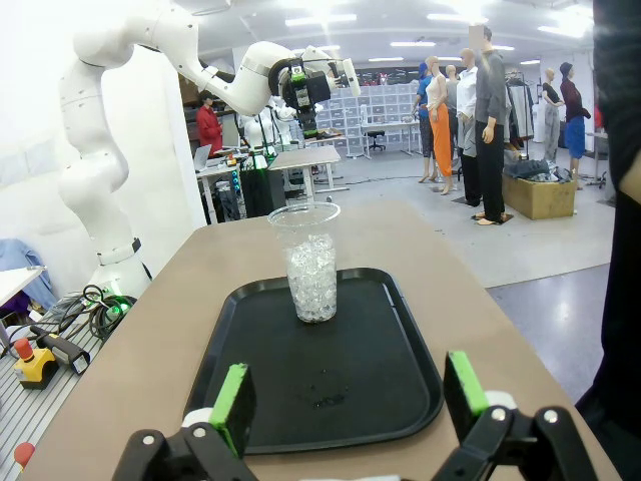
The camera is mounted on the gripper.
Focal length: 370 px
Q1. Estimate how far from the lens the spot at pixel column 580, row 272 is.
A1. 2.09 metres

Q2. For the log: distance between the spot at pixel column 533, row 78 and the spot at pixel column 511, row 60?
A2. 0.56 metres

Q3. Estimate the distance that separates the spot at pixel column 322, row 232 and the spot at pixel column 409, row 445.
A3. 0.27 metres

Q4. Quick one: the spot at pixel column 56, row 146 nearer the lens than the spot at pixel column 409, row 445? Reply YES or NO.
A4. NO

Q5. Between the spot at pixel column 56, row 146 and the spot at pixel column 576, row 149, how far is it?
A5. 5.33 metres

